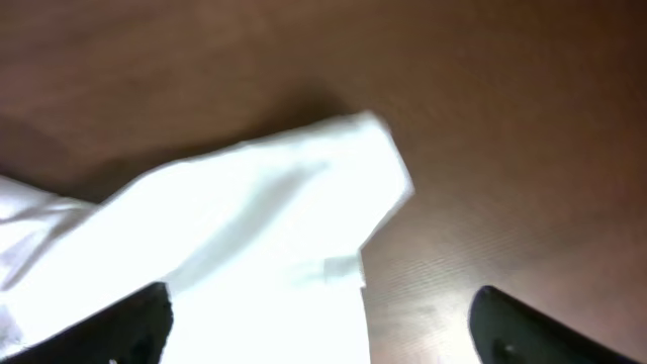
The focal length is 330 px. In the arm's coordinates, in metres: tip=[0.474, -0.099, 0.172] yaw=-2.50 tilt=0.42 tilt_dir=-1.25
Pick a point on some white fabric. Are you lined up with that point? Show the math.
White fabric: pixel (248, 221)
Going straight down, the gripper lands at: (291, 218)
Gap right in the image ≈ -0.034 m
Gap up in the image ≈ -0.003 m
Image right, in the arm's axes = (cos(yaw), sin(yaw)) = (cos(-2.50), sin(-2.50)) = (-0.801, -0.598)
Image up, in the arm's axes = (-sin(yaw), cos(yaw)) = (0.598, -0.801)
Move = gap right × image right + gap up × image up = -0.034 × (-0.801, -0.598) + (-0.003) × (0.598, -0.801) = (0.025, 0.023) m
Target = tip + move = (0.474, -0.099) + (0.025, 0.023) = (0.499, -0.076) m
Distance to move = √(0.025² + 0.023²) = 0.034 m
Lined up (within 0.02 m)? 0.034 ≥ 0.02, so no
